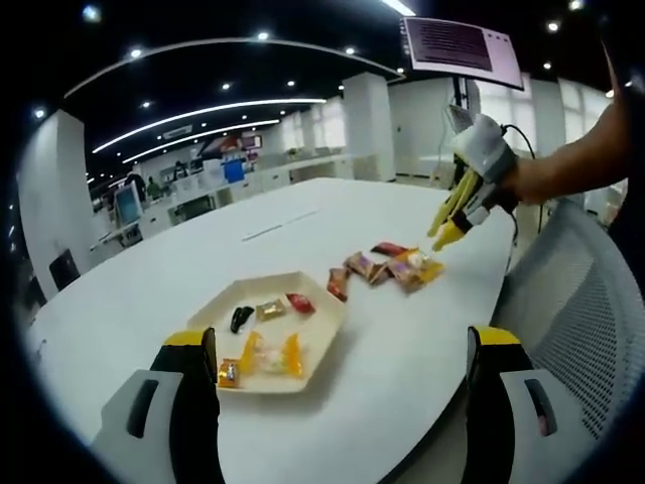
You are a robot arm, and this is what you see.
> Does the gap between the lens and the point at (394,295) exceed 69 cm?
no
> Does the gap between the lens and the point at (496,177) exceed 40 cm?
no
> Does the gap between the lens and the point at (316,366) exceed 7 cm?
yes
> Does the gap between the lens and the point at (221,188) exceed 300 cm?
no
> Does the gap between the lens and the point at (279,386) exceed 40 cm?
no
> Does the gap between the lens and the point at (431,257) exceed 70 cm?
no
